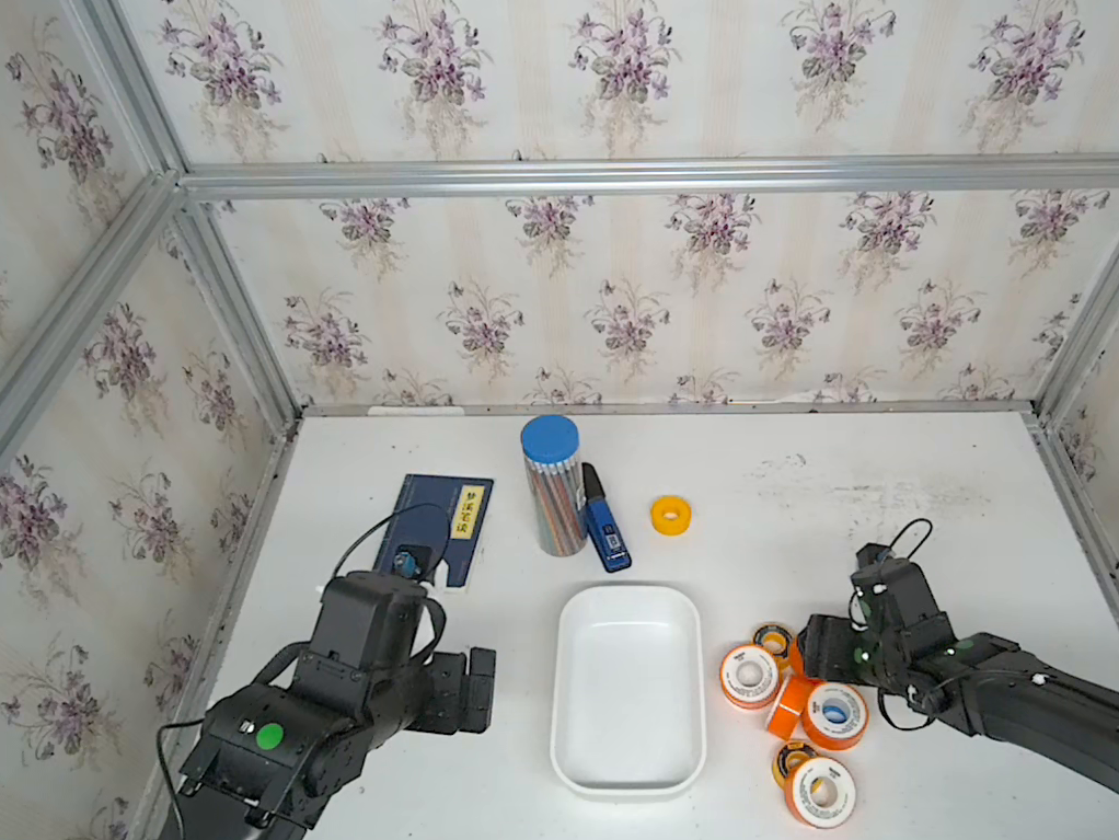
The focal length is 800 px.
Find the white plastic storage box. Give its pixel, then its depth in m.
(629, 697), 0.928 m
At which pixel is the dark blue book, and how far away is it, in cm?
(462, 498), 111.3 cm
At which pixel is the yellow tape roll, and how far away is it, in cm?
(670, 516), 110.3 cm
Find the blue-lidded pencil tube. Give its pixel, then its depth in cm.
(552, 442), 93.6 cm
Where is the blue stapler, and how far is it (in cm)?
(609, 542), 103.1 cm
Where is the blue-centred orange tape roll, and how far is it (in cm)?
(835, 714), 91.1 cm
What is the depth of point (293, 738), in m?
0.464
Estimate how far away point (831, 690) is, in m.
0.892
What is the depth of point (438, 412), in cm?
125.8
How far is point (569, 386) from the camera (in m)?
1.244
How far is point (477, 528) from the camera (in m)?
1.080
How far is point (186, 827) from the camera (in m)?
0.441
